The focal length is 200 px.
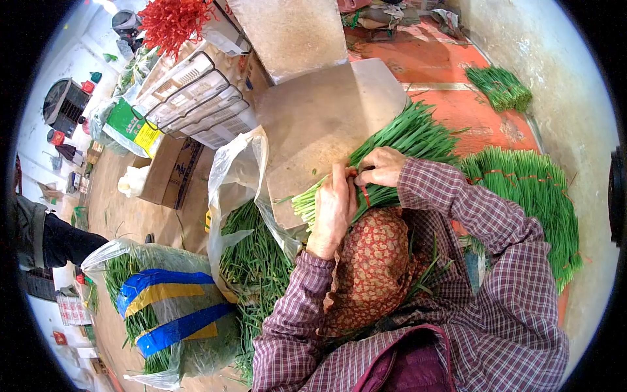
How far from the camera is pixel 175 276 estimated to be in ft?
1.630

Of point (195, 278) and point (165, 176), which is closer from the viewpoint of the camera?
point (195, 278)

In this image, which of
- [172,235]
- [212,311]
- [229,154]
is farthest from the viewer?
[172,235]

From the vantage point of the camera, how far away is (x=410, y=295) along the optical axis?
36.8 centimetres

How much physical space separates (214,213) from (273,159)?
0.783 ft

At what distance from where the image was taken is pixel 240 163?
553mm

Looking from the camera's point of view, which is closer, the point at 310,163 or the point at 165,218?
the point at 310,163

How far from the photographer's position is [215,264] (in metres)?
0.640

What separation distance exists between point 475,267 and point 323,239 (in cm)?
77.1

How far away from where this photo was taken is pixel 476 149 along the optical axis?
2.379ft

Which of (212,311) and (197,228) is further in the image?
(197,228)

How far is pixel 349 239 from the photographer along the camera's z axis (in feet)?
1.180

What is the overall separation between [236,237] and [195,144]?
739 millimetres

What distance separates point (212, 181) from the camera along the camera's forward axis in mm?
435

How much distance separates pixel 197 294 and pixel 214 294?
104mm

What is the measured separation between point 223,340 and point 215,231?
397 mm

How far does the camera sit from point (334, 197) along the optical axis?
29.9 centimetres

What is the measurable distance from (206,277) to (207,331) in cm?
22.9

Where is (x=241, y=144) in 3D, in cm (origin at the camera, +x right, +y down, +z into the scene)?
(-15.2, -10.3, 36.9)

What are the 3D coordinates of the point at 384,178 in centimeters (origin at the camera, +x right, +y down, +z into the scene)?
(9.6, -2.8, 28.1)

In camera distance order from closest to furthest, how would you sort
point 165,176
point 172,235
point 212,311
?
1. point 212,311
2. point 165,176
3. point 172,235

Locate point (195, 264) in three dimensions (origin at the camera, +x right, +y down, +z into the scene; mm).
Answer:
(-490, 268, 655)

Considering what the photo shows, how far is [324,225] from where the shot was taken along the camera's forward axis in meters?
0.315
